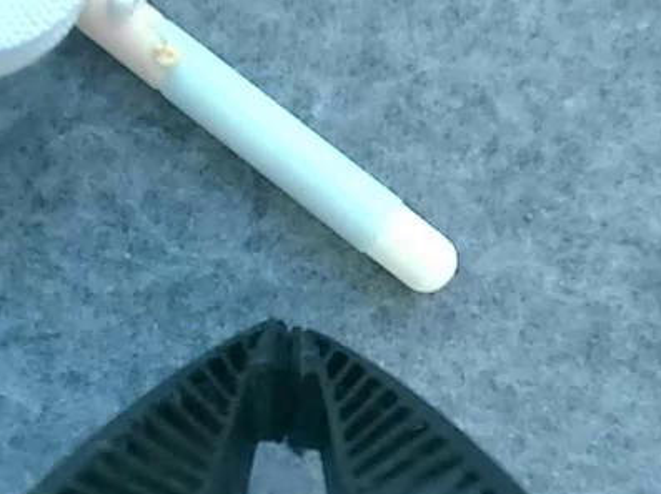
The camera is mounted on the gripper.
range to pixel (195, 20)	14.0 centimetres
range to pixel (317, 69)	13.9 centimetres
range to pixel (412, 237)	13.0 centimetres
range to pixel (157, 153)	14.0 centimetres
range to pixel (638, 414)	13.5 centimetres
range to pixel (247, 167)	14.1 centimetres
